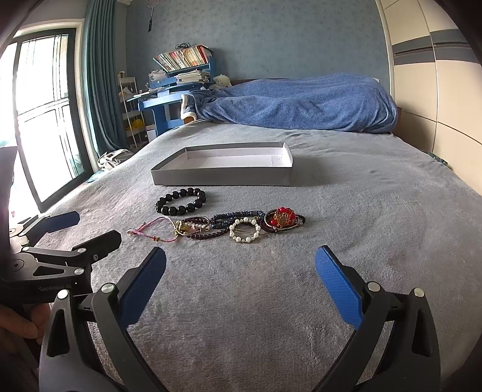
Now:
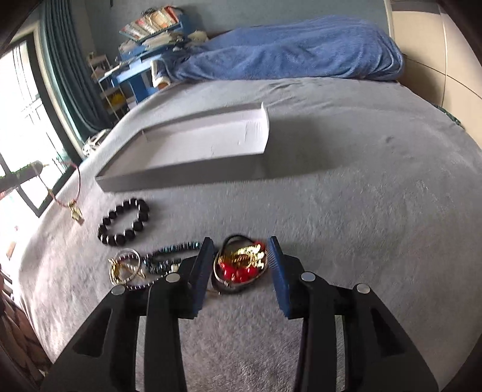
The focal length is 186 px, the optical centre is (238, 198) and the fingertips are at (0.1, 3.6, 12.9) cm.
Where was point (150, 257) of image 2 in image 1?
[213, 219]
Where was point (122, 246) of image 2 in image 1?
[182, 215]
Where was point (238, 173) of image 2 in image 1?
[272, 181]
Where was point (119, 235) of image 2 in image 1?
[181, 207]
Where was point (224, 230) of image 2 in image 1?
[266, 208]
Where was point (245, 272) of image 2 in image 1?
[286, 222]
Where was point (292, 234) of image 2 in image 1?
[309, 211]
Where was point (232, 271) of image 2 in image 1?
[277, 223]
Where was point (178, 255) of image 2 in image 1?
[235, 218]
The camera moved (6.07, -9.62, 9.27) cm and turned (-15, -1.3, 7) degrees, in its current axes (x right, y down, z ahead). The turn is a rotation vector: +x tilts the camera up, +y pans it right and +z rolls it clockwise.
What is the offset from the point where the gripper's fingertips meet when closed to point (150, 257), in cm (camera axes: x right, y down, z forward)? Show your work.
Same point in image 1: (213, 219)
Lens distortion: too large to triangulate
Depth: about 16.5 cm
Right of the camera: about -8.9 cm
Down from the camera: about 5.9 cm
Offset = (right, down, depth) - fingertips = (-8.9, 5.9, 16.5) - (0.1, 3.6, 12.9) = (-9.0, 2.3, 3.6) cm
Would the fingertips close on that exact spot? no
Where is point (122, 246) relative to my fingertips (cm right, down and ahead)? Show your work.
Same point in image 1: (182, 215)
Lens distortion: too large to triangulate
Depth: about 19.0 cm
Right of the camera: about -14.2 cm
Down from the camera: about 5.9 cm
Offset = (right, down, depth) - fingertips = (-14.2, 5.9, 19.0) - (0.1, 3.6, 12.9) = (-14.3, 2.3, 6.1) cm
Would the fingertips close on that exact spot? no
